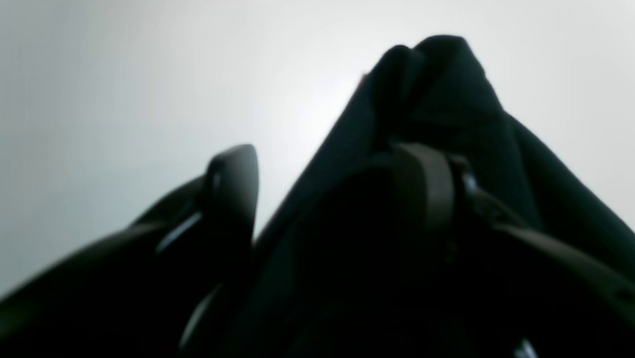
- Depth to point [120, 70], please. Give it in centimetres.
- 13.3cm
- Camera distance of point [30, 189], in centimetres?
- 11.5cm
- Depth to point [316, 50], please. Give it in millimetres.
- 162mm
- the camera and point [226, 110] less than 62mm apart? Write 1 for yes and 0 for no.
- 0
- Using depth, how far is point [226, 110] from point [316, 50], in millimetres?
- 54mm
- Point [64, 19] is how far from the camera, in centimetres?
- 13.3cm
